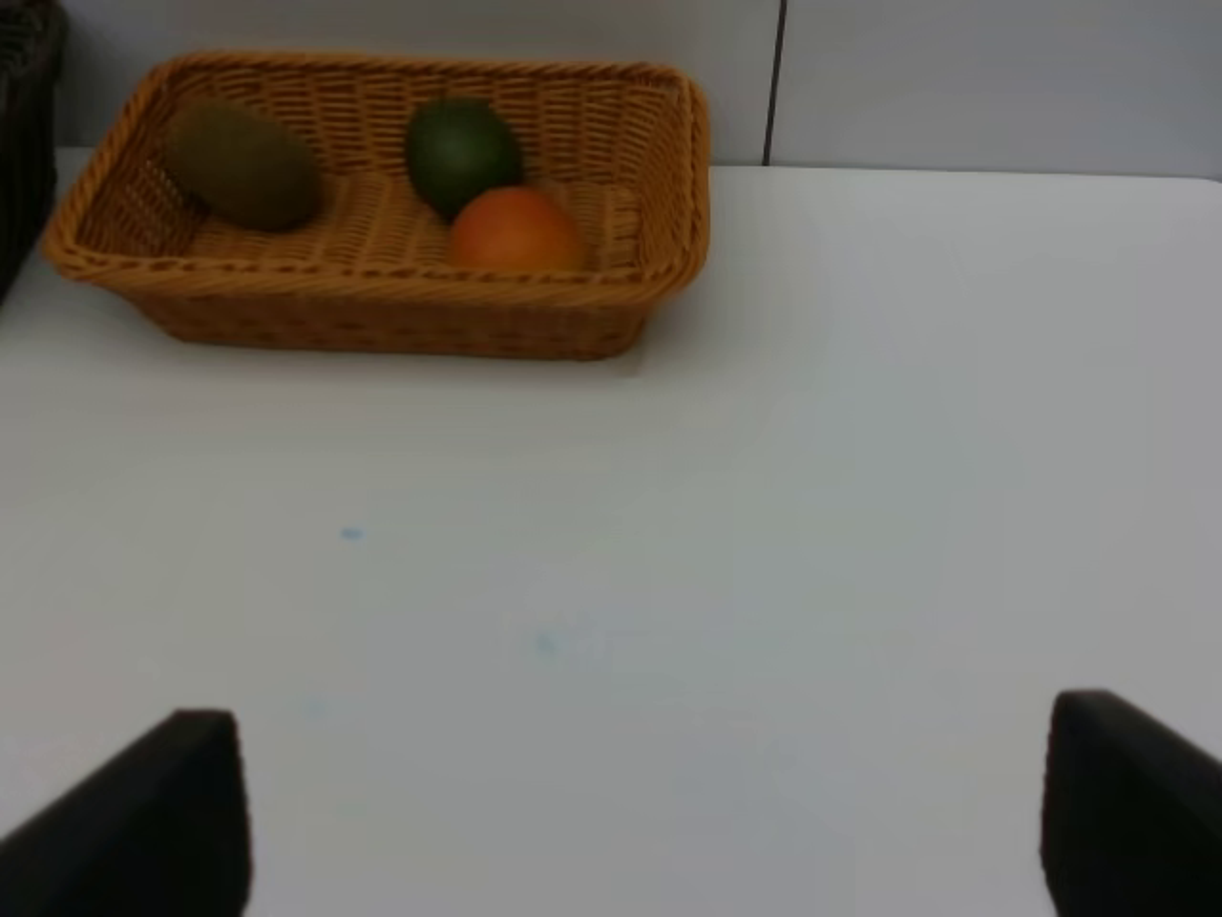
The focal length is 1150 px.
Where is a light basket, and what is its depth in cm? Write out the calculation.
Location: (117, 247)
Edges: (65, 194), (708, 215)
Apparent size = √((708 − 65)² + (215 − 194)²) = 643 px
True size ≈ 29.7 cm
Depth = focal length × true size / apparent size = 1150 × 29.7 / 643 = 53.1 cm
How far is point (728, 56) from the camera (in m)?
0.62
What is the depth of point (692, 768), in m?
0.41
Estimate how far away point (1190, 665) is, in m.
0.44
